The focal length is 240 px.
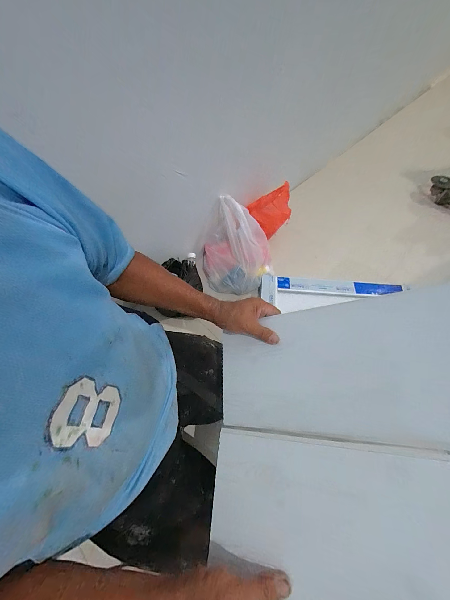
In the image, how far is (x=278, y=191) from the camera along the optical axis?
90.1 centimetres

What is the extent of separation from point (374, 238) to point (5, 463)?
1878 mm

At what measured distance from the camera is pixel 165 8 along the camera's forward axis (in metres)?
0.275

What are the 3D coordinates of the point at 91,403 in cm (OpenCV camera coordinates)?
(-13.3, 10.3, 23.5)

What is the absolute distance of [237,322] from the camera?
1.471ft

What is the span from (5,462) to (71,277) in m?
0.140

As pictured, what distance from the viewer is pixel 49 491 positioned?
18.8 cm

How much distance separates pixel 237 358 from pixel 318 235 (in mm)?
1672

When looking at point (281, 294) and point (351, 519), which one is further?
point (281, 294)

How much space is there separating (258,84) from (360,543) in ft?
2.138

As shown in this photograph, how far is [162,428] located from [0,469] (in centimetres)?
27.3

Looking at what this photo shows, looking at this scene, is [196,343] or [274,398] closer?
[274,398]

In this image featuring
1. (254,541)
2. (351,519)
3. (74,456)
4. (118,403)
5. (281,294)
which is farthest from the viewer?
(281,294)

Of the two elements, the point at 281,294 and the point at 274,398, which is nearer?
the point at 274,398

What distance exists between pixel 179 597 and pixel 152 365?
28.3 centimetres

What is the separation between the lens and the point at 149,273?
1.420 ft

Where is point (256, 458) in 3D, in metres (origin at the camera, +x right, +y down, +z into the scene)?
(0.052, 0.264, 0.392)

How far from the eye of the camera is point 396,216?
1409mm

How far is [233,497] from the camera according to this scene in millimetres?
387

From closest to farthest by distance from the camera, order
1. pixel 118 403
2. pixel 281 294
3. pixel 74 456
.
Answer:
pixel 74 456 → pixel 118 403 → pixel 281 294

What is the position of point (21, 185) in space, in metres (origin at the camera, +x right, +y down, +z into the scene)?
(-0.156, -0.088, 0.181)

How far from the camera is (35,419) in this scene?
0.580 ft

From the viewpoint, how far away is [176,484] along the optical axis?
450 mm
